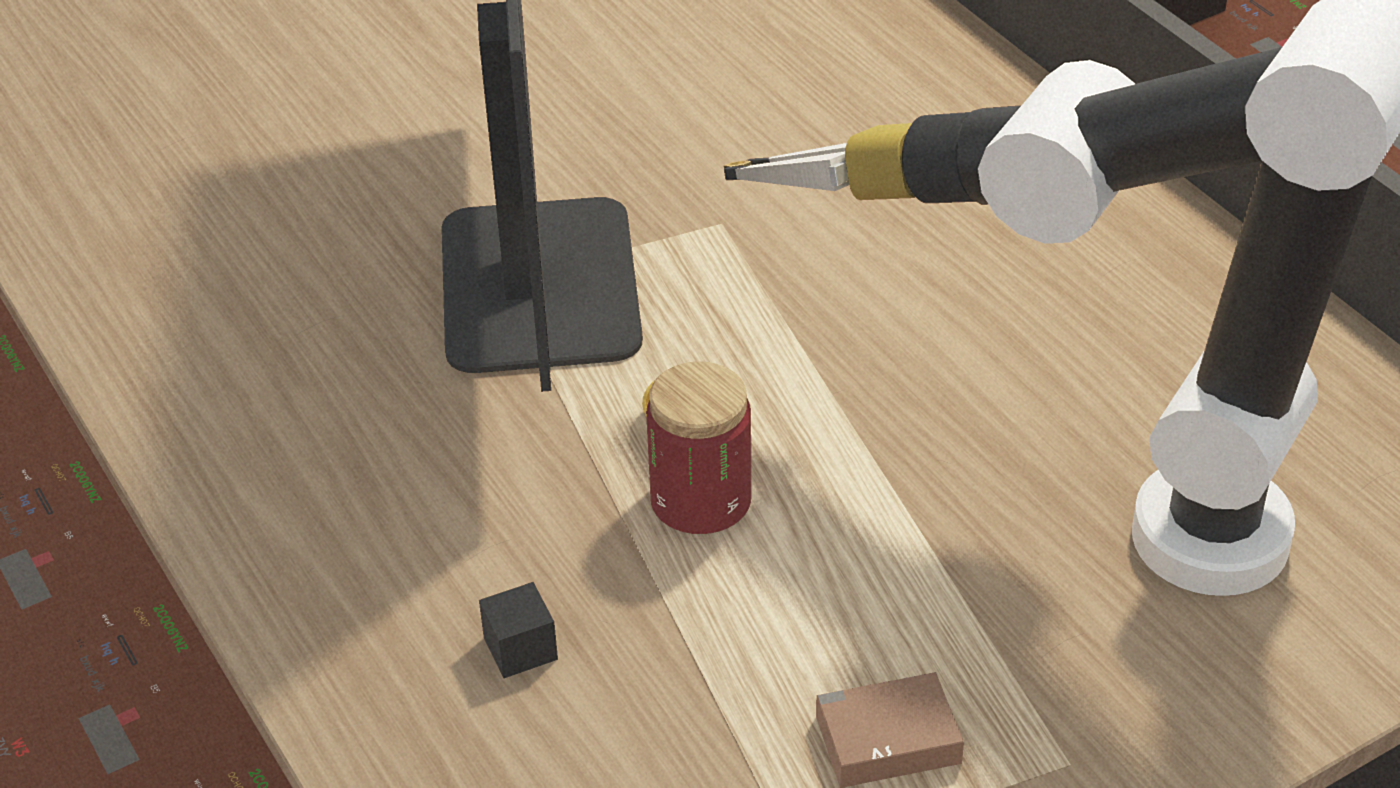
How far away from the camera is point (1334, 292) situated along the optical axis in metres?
1.94

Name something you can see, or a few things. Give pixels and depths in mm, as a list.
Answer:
- box [889,729]: 1571 mm
- jar [699,447]: 1675 mm

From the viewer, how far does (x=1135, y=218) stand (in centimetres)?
202.7

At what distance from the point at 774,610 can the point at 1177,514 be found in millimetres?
316

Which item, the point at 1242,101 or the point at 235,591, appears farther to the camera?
the point at 235,591

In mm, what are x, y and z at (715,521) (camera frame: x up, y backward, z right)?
(-100, -1732, 12)

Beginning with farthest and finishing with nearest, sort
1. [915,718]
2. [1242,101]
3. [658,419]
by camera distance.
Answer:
[658,419] > [915,718] > [1242,101]

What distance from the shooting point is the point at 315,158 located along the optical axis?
6.945 feet

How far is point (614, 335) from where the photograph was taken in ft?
6.25

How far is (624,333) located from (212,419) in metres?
0.35

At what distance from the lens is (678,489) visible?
171.0cm

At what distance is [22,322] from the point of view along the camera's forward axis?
1.95 meters

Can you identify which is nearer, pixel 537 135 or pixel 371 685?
pixel 371 685

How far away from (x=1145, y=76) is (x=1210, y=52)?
0.09 metres

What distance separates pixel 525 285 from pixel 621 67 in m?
0.37

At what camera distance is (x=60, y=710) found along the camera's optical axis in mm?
2426

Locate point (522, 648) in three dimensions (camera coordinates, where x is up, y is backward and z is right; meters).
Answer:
(-0.187, -1.633, -0.131)

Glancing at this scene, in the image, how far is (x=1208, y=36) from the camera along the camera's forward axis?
3.32 metres
